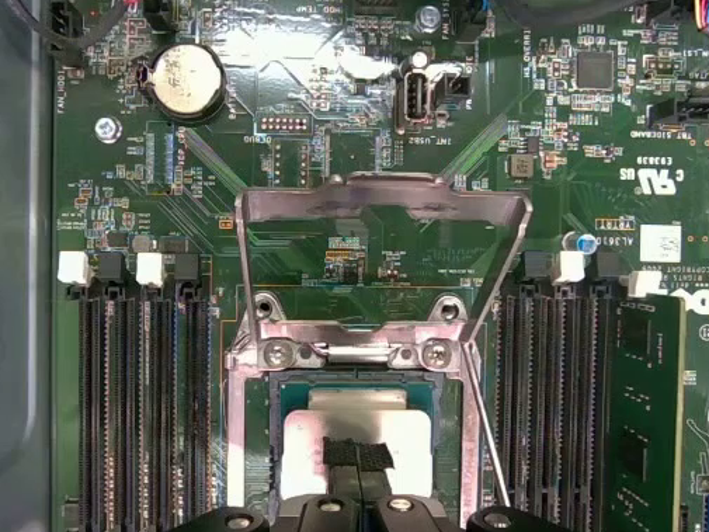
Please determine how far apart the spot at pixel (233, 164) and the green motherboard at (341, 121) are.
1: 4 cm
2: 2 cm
1: 4 cm
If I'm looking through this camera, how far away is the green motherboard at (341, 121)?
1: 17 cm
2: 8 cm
1: 17 cm
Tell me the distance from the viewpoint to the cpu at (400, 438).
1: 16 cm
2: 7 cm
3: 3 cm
1: 16 cm
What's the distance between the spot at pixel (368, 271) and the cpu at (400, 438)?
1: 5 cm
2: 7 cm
1: 5 cm
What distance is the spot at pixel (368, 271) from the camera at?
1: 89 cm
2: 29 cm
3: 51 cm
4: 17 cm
4: 17 cm
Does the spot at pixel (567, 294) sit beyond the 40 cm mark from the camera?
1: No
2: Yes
1: No
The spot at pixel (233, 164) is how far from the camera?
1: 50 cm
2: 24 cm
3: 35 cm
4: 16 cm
4: 16 cm
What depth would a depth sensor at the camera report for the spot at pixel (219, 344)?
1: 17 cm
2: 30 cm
1: 17 cm
